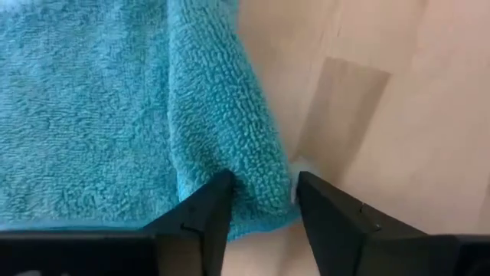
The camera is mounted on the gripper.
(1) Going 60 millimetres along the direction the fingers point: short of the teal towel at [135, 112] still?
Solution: no
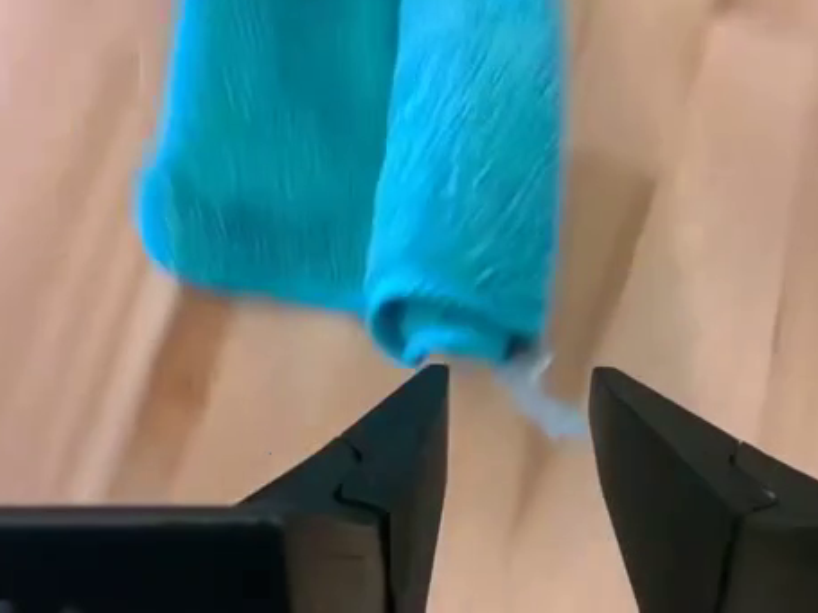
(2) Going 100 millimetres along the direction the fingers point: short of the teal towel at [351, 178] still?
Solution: no
